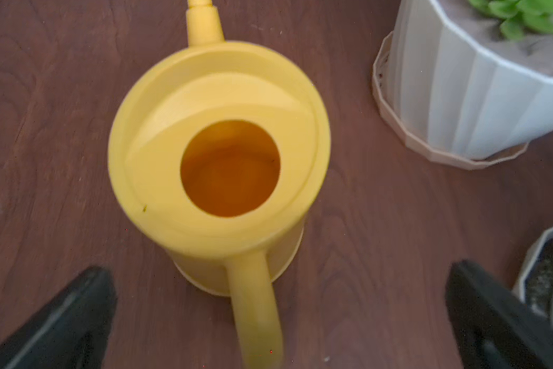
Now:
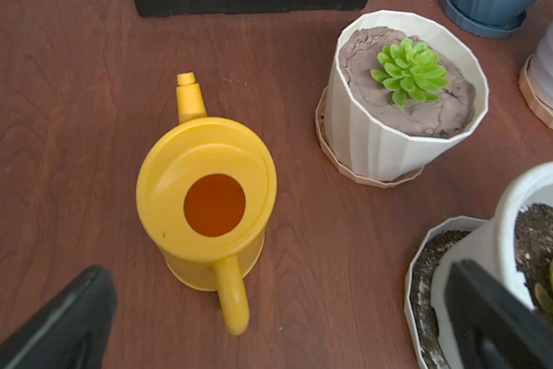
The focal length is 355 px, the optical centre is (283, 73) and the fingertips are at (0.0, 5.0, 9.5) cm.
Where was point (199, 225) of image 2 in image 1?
[205, 198]
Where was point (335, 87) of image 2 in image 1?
[407, 26]
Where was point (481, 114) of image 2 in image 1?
out of view
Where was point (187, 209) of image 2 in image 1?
[187, 171]
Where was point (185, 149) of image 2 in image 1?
[189, 81]
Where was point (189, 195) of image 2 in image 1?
[191, 151]
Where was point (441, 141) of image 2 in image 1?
out of view
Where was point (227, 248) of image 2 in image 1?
[249, 236]
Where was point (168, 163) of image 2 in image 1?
[162, 100]
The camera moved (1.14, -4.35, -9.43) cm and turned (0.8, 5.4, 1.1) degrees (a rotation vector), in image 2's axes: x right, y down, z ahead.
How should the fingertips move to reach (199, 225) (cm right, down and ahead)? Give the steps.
Same point in image 1: (205, 198)
Lens distortion: small
With the camera's turn undone = (205, 198) rotated by (-0.8, -5.4, -1.1) degrees = (171, 209)
Shift in x = 171 - 199 = -28 px
Pixels from centre = 171 - 283 = -112 px
Depth = (focal length * move right - pixels from centre * move ahead) / shift = (355 * 1.14 - (-112) * (-9.43)) / (-28) = (404.7 - 1056.16) / (-28) = -651.46 / (-28) = 23.3 cm
Right of the camera: about -5.5 cm
Down from the camera: about 9.3 cm
From the fingertips = (right, down, depth) - fingertips = (-5.5, 9.3, 23.3) - (0.0, 5.0, 9.5) = (-5.5, 4.3, 13.8) cm
Between the fingers? no
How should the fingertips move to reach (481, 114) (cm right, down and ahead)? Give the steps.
Same point in image 1: out of view, so can't triangulate
Depth by eye: about 29.1 cm
Right of the camera: about 16.3 cm
Down from the camera: about 3.1 cm
From the fingertips = (right, down, depth) - fingertips = (16.3, 3.1, 29.1) - (0.0, 5.0, 9.5) = (16.3, -1.9, 19.6) cm
Between the fingers? no
